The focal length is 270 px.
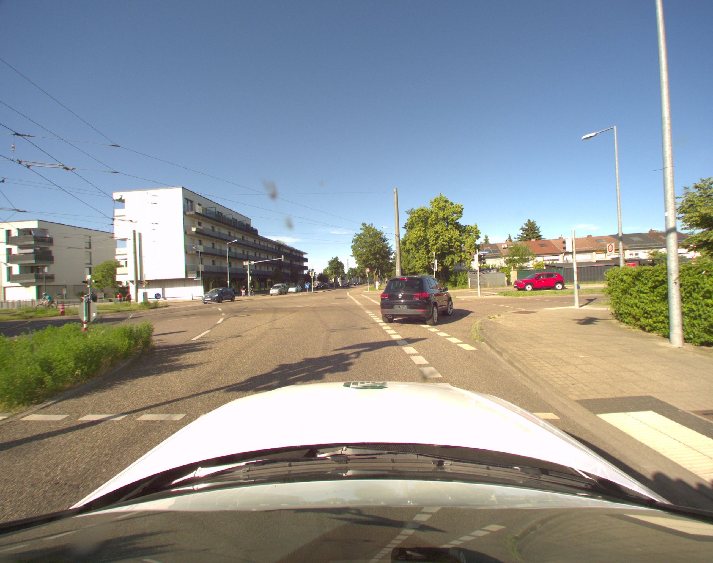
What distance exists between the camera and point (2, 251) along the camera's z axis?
42.3 m

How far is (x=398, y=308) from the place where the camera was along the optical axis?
8371 mm

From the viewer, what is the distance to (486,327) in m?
7.46

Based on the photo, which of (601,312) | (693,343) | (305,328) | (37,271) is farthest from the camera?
(37,271)

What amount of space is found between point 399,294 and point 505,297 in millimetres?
13245

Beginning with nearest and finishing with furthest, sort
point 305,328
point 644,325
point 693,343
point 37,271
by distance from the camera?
point 693,343
point 644,325
point 305,328
point 37,271

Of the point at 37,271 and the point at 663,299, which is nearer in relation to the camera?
the point at 663,299

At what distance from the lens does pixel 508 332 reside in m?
6.62

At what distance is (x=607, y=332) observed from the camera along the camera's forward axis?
597 cm

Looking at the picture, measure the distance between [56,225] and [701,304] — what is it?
2735 inches

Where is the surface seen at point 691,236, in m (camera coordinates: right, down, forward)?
(16.53, -2.17, 13.37)

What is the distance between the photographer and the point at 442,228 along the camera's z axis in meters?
30.8

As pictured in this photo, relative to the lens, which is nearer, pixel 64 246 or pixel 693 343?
pixel 693 343

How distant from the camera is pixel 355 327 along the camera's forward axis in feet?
27.7

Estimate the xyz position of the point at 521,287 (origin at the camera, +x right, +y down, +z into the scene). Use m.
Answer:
(14.54, 0.72, 24.17)

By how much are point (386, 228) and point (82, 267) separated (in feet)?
180

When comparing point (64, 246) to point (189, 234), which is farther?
point (64, 246)

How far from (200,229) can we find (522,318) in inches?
1741

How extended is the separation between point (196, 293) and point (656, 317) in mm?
46941

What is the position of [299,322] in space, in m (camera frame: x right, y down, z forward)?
(-2.28, 1.56, 9.81)

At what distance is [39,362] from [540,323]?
10.3m

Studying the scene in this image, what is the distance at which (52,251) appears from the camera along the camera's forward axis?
43.5m

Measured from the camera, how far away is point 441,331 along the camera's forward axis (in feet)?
24.7
